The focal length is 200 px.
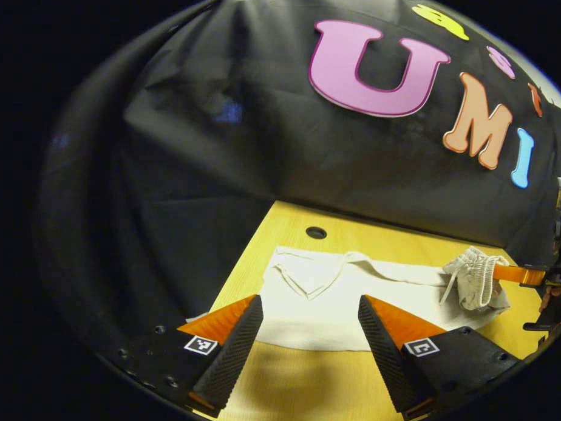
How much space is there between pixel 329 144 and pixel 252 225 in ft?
1.044

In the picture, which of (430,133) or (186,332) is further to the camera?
(430,133)

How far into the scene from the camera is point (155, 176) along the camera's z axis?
388 mm

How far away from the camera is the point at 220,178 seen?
466 millimetres

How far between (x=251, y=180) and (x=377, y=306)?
0.445 metres

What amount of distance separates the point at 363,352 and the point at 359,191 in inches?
16.11

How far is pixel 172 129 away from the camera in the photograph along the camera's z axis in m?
0.366

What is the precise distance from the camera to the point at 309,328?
19.6cm

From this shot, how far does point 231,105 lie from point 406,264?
1.861 feet

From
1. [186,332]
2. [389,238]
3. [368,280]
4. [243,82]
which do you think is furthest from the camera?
[389,238]

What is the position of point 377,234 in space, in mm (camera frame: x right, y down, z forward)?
(252, 72, 459)

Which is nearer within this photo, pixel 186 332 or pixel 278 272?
pixel 186 332

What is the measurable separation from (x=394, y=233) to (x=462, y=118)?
0.419m

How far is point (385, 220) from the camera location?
495 mm

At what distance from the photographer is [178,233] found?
0.456 meters

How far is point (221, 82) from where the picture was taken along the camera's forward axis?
0.345m

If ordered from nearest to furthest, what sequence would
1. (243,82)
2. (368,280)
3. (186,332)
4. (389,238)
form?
(186,332) → (368,280) → (243,82) → (389,238)

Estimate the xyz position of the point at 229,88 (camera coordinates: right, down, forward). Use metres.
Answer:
(-0.132, -0.315, 0.357)

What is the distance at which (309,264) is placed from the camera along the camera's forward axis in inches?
12.68

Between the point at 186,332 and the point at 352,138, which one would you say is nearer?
the point at 186,332

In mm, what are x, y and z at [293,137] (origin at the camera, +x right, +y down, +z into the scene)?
(24, -189, 415)

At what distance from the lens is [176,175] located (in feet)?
1.364

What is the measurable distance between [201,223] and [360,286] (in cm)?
40.8
